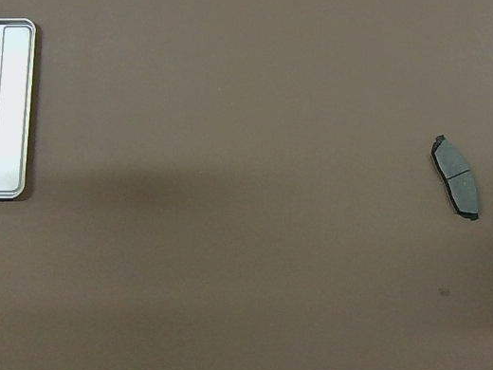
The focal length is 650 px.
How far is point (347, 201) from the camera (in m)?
0.860
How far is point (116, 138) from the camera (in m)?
0.870
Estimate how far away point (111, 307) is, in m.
0.844
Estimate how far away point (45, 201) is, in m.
0.853
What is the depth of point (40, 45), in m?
0.885
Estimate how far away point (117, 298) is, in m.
0.847
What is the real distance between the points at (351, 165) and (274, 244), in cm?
14.5
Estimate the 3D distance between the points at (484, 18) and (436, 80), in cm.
11.0
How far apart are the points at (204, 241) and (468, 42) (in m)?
0.447
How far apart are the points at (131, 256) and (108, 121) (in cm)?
18.2
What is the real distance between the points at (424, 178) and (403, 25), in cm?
21.2
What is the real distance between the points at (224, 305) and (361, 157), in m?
0.265
